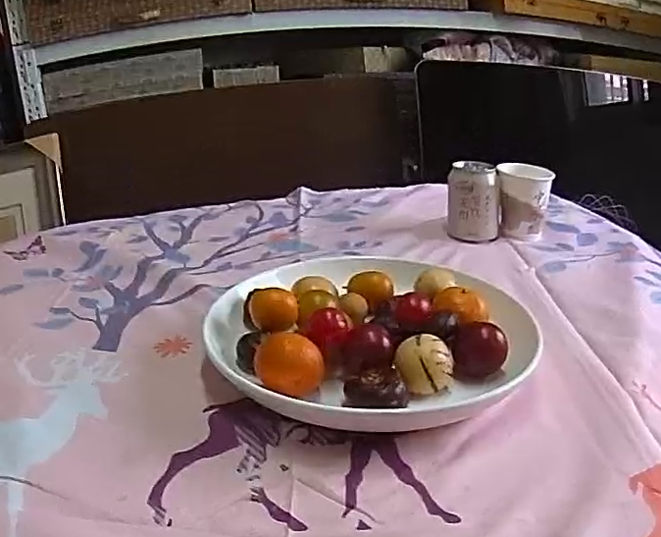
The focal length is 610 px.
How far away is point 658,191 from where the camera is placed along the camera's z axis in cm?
151.1

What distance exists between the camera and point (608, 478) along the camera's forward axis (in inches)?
12.90

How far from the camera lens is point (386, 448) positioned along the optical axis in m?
0.366

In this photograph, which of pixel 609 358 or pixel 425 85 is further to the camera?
pixel 425 85

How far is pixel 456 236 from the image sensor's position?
29.16 inches

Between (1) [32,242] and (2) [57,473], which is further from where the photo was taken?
(1) [32,242]

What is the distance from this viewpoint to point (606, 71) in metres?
1.470

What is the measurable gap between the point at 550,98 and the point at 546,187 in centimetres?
83.5

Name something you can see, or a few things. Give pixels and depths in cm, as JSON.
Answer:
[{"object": "large orange", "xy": [289, 364], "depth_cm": 38.6}]

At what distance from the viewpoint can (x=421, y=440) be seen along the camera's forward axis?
0.373m

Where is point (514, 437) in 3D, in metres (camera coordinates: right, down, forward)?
(0.123, 0.104, 0.373)

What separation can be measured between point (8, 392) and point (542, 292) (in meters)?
0.503

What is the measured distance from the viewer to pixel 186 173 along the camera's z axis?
1.417 metres

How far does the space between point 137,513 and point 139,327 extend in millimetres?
247

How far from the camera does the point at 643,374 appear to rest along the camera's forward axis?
43.8cm

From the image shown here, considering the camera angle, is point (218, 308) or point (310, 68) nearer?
point (218, 308)

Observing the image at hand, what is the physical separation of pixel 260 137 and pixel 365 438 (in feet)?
3.773

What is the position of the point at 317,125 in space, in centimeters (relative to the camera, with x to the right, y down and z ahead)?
(-2.3, -34.9, 144.3)
